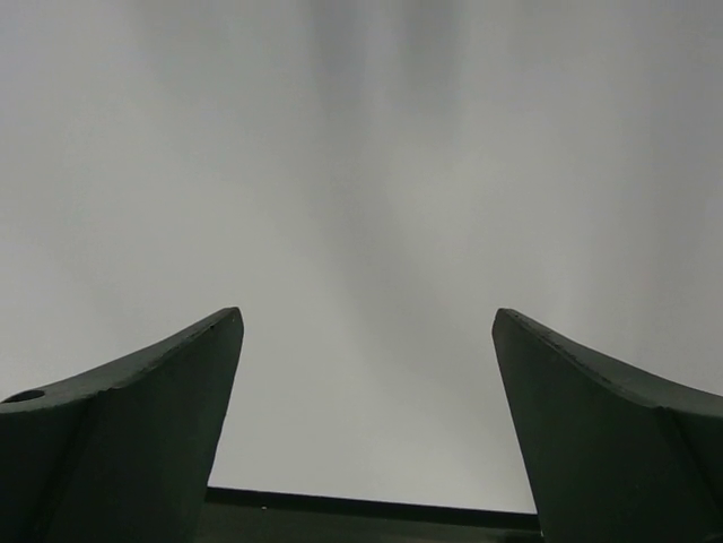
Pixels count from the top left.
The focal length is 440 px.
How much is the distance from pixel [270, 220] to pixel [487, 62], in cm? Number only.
16.3
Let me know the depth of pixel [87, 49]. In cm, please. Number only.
25.7
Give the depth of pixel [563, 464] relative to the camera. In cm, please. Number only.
9.6
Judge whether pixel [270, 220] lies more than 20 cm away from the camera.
yes
